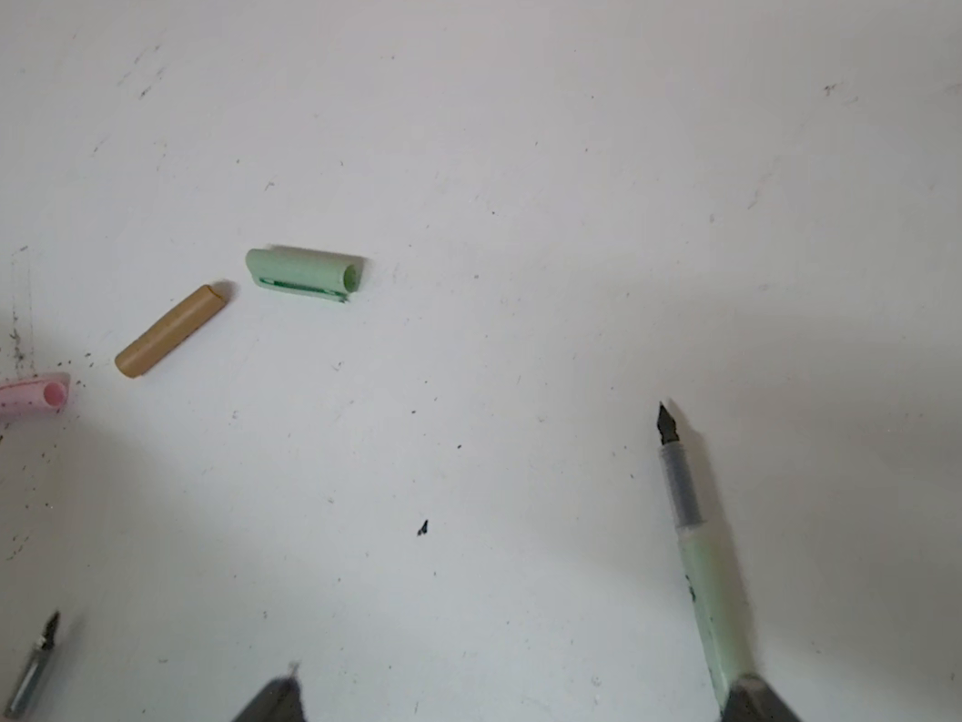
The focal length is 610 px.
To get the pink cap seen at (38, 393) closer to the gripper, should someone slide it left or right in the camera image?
right

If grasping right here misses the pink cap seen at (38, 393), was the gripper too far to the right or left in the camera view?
right

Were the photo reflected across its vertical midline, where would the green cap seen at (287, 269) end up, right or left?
right

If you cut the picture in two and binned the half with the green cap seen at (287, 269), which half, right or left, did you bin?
left

